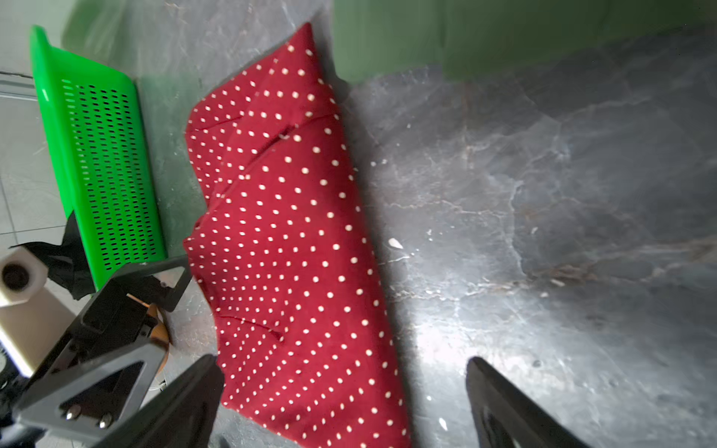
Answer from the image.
Counting only the direction the gripper points, the red polka-dot skirt is ahead of the jaw tips by 9.3 cm.
Laterally, the red polka-dot skirt lies away from the gripper tips by 4.8 cm to the left.
